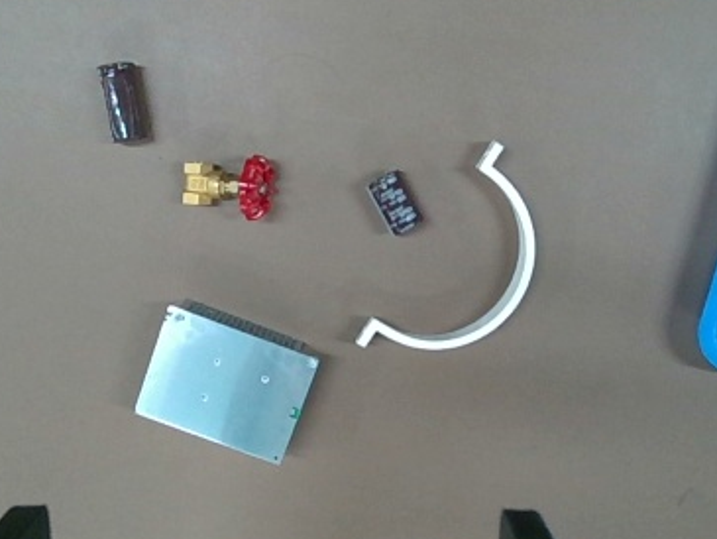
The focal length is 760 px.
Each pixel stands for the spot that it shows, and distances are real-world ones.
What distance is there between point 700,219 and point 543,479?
257 millimetres

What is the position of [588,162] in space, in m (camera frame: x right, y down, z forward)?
(0.187, -0.088, 0.631)

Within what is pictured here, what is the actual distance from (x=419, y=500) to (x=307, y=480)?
0.330ft

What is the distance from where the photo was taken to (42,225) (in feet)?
2.08

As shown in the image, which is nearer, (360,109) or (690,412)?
(360,109)

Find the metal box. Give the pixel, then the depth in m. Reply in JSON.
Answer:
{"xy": [228, 382], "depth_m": 0.624}

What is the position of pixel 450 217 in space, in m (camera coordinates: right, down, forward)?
(0.076, -0.043, 0.637)

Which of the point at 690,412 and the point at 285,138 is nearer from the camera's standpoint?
the point at 285,138

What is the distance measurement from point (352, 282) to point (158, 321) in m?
0.17

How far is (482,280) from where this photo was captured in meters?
0.65

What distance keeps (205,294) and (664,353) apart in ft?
1.29

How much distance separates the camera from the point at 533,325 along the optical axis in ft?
2.14

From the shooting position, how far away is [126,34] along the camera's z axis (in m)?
0.61

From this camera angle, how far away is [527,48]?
615 mm

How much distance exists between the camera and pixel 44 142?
62.3 centimetres

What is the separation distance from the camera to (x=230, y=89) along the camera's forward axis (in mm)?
618

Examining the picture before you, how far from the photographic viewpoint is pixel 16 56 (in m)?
0.61
